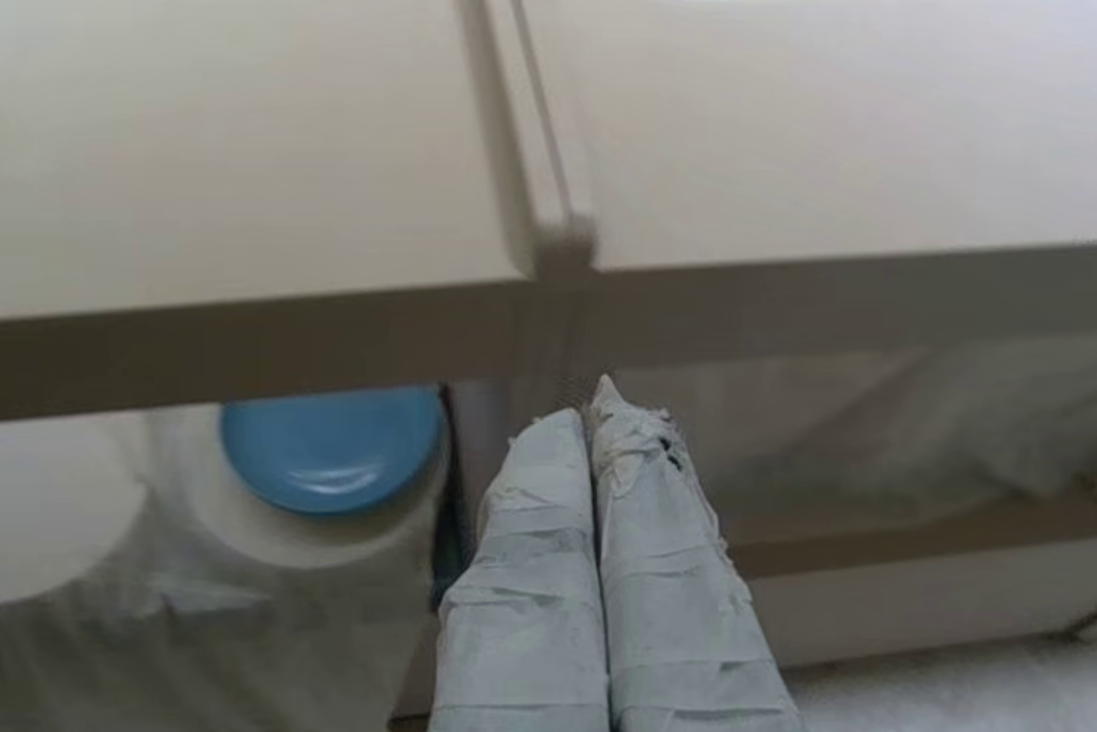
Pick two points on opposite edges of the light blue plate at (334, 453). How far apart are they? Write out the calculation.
Real size ≈ 18.3 cm
Edge pixels: (231, 463), (438, 445)
Apparent size = √((438 - 231)² + (463 - 445)²) = 208 px
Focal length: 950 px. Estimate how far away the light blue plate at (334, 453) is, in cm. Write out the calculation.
Depth = focal length × real size / apparent size = 950 × 18.3 / 208 = 83.6 cm
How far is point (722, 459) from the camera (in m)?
0.884
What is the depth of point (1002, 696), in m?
1.340
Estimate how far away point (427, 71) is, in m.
0.506
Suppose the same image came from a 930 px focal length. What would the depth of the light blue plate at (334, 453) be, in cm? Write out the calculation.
Depth = focal length × real size / apparent size = 930 × 18.3 / 208 = 81.8 cm
